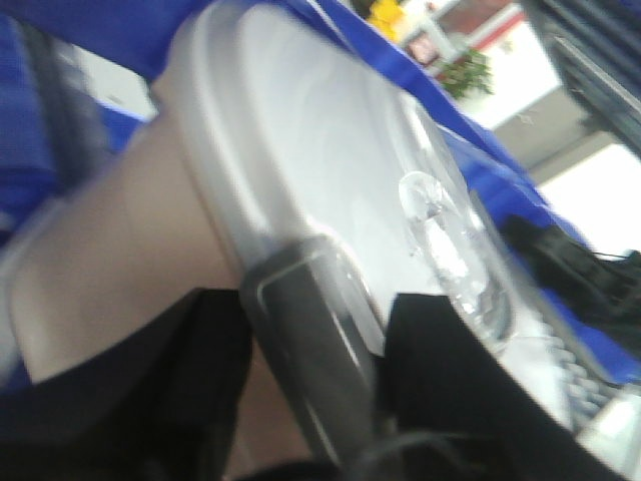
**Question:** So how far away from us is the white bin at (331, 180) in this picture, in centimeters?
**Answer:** 14.6

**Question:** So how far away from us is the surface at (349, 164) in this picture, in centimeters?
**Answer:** 16.2

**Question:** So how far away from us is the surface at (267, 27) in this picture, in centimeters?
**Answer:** 15.6

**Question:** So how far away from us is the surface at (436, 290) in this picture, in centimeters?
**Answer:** 17.6

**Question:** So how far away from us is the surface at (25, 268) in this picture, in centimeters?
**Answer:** 19.8

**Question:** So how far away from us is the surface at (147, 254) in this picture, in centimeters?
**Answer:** 14.7

